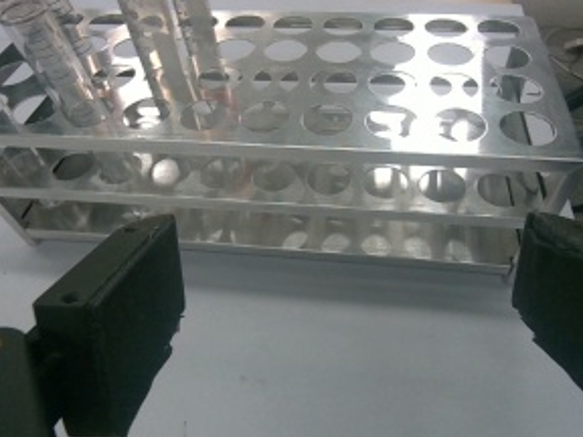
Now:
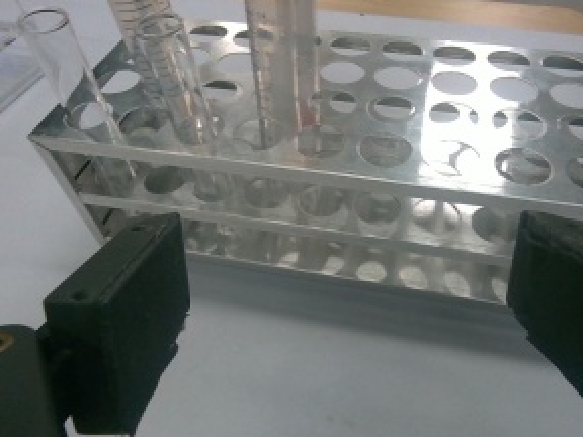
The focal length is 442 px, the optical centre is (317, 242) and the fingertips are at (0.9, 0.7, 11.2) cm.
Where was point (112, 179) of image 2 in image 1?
[22, 170]
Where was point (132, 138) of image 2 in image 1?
[35, 126]
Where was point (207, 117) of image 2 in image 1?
[111, 101]
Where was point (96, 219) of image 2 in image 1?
[12, 211]
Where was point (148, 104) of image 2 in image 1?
[45, 92]
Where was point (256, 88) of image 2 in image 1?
[146, 68]
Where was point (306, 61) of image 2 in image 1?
[207, 40]
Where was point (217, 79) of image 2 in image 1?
[115, 63]
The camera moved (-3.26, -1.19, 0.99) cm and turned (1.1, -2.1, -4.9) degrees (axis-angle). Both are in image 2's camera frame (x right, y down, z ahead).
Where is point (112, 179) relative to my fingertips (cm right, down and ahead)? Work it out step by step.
Match in image 1: (22, 170)
Lens distortion: small
Corrected for the turn = (22, 170) rotated by (-1.1, 2.1, 4.9) degrees = (52, 157)
Shift in x = 52 - 112 = -60 px
Pixels from centre = 52 - 317 = -265 px
Depth = (focal length * move right - pixels from centre * move ahead) / shift = (442 * (-3.26) - (-265) * 0.99) / (-60) = (-1440.92 - (-262.35)) / (-60) = -1178.57 / (-60) = 19.6 cm
Right of the camera = (x - centre x) * depth / focal length = (112 - 317) * 19.6 / 442 = -9.1 cm
Down from the camera = (y - centre y) * depth / focal length = (179 - 242) * 19.6 / 442 = -2.8 cm
From the fingertips = (right, down, depth) - fingertips = (-9.1, -2.8, 19.6) - (0.9, 0.7, 11.2) = (-10.0, -3.5, 8.4) cm
Would the fingertips close on that exact spot? no
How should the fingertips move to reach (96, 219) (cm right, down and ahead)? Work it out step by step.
Match in image 1: (12, 211)
Lens distortion: small
Corrected for the turn = (12, 211) rotated by (-1.1, 2.1, 4.9) degrees = (39, 196)
Shift in x = 39 - 96 = -57 px
Pixels from centre = 39 - 317 = -278 px
Depth = (focal length * move right - pixels from centre * move ahead) / shift = (442 * (-3.26) - (-278) * 0.99) / (-57) = (-1440.92 - (-275.22)) / (-57) = -1165.7 / (-57) = 20.5 cm
Right of the camera = (x - centre x) * depth / focal length = (96 - 317) * 20.5 / 442 = -10.2 cm
Down from the camera = (y - centre y) * depth / focal length = (219 - 242) * 20.5 / 442 = -1.1 cm
From the fingertips = (right, down, depth) - fingertips = (-10.2, -1.1, 20.5) - (0.9, 0.7, 11.2) = (-11.1, -1.8, 9.3) cm
Would the fingertips close on that exact spot? no
